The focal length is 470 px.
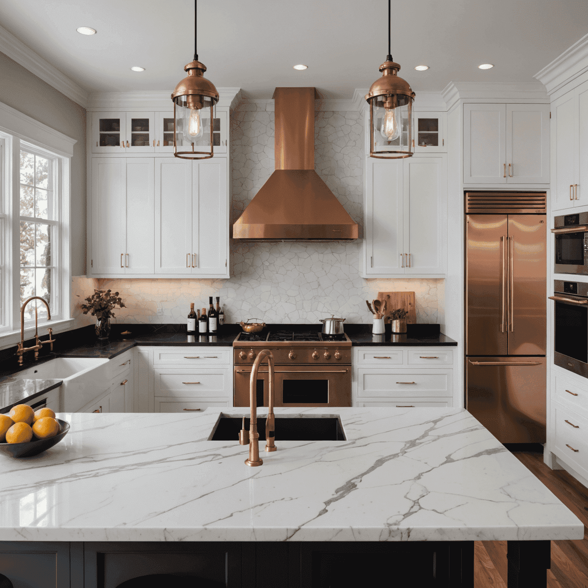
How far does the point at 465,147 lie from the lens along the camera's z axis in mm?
3832

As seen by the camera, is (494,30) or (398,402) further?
(398,402)

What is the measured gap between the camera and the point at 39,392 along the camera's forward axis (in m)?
2.41

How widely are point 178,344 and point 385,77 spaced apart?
113 inches

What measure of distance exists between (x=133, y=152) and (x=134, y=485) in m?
3.40

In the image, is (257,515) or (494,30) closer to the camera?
(257,515)

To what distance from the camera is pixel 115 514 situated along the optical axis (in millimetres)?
1175

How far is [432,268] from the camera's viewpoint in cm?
413

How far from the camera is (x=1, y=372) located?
2818mm

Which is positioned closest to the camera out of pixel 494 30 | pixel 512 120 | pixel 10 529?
pixel 10 529

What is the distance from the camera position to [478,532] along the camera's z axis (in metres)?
1.13

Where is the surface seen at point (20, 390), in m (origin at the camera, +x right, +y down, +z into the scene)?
(-1.41, 0.49, 2.44)

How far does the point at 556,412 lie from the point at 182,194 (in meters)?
3.48

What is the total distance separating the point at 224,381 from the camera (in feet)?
12.7

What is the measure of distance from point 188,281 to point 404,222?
2.05m

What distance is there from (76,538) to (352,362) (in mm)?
2914

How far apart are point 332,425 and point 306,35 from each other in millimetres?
2450

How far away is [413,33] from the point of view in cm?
301

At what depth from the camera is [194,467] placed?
4.77 ft

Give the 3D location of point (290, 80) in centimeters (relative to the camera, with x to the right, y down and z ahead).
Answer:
(-3, -173, 385)

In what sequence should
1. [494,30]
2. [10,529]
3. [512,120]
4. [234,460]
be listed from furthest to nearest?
[512,120], [494,30], [234,460], [10,529]

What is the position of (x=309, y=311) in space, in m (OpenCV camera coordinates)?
(0.14, 0.17, 4.47)

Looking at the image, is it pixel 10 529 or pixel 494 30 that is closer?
pixel 10 529
